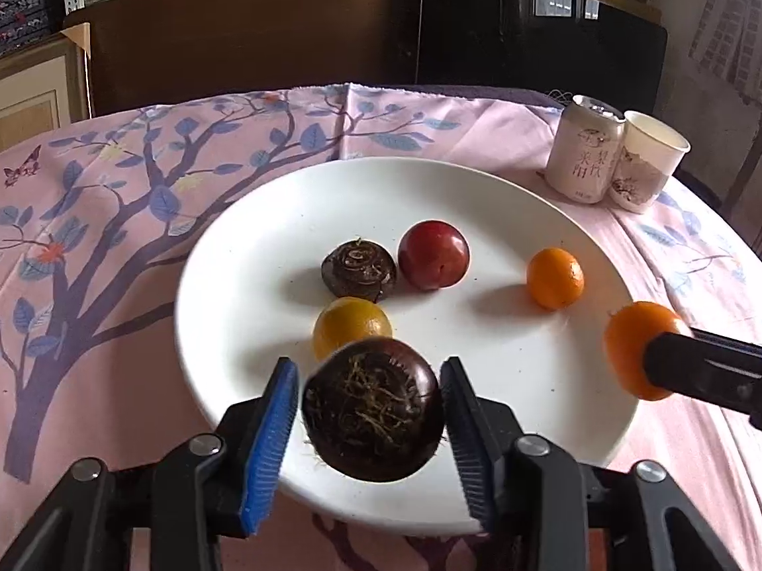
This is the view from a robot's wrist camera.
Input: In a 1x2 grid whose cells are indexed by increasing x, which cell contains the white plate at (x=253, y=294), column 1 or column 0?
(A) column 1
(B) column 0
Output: (B) column 0
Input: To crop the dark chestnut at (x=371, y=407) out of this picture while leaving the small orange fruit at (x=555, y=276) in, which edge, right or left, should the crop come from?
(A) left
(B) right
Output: (A) left
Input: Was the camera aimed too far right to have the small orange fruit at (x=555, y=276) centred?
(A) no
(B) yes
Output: (A) no
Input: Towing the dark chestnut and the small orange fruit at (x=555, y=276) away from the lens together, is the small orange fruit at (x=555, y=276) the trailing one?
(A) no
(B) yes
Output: (A) no
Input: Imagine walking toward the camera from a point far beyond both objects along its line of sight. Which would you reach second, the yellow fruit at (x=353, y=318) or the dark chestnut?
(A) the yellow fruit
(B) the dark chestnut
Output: (B) the dark chestnut
